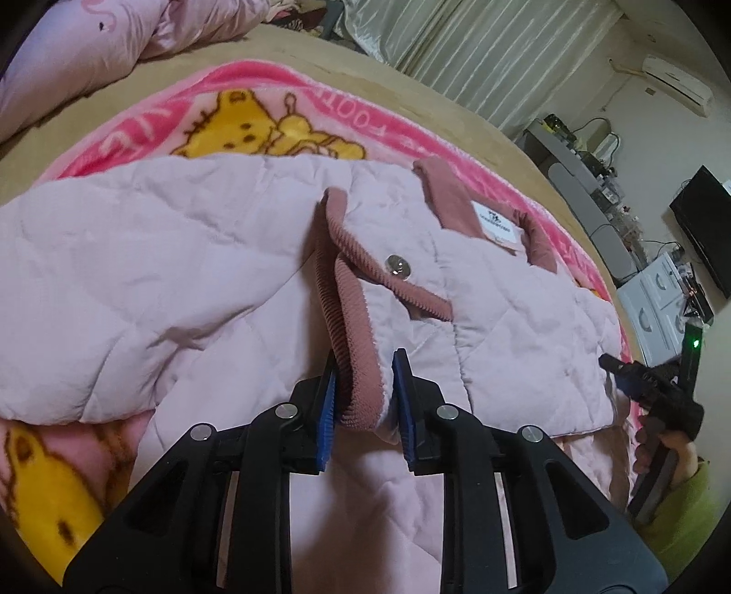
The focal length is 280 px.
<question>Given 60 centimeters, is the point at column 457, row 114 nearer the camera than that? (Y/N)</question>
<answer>N</answer>
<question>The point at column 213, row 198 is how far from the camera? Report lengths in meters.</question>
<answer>About 0.144 meters.</answer>
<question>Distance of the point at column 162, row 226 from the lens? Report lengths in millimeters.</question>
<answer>Somewhere near 118 millimeters.</answer>
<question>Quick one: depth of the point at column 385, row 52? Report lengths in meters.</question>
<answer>1.599 meters from the camera.</answer>
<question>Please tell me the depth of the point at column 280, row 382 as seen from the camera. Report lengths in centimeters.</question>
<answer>About 11.3 centimeters.</answer>
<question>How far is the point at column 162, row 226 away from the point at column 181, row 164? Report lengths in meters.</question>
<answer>Estimated: 0.058 meters.</answer>
